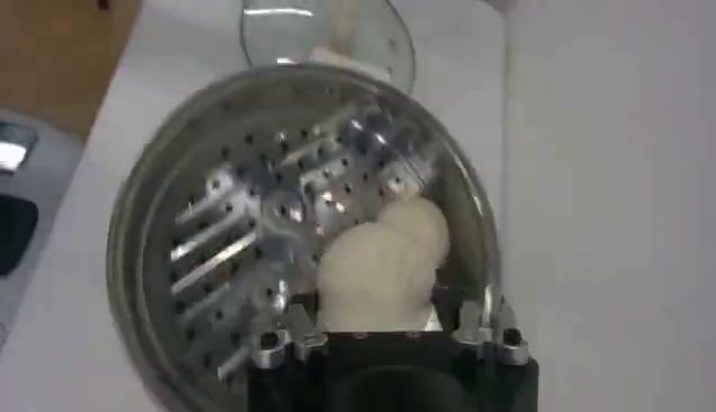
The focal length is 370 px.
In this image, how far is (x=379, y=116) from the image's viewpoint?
346mm

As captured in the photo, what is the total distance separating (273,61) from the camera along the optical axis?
54.0 centimetres

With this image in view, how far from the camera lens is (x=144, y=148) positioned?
241mm

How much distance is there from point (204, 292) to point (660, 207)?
46.6cm

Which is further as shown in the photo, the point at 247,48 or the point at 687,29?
the point at 247,48

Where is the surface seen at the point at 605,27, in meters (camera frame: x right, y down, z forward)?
(0.346, -0.259, 0.507)

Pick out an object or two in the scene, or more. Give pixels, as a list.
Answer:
- carried baozi [375,289]

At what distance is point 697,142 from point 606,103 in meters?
0.134

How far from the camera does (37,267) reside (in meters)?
0.385

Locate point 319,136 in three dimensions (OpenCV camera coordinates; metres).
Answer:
(-0.041, -0.075, 0.366)

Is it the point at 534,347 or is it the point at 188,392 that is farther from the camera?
the point at 534,347

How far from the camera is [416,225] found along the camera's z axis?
327 millimetres

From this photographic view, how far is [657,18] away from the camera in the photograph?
44.0 centimetres

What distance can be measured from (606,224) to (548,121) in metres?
0.206

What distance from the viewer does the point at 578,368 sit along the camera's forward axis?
0.433m

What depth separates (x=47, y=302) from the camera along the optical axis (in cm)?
37.8

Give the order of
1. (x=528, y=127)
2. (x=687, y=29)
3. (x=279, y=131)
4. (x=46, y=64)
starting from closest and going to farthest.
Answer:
(x=279, y=131) → (x=687, y=29) → (x=528, y=127) → (x=46, y=64)

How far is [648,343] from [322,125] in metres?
0.400
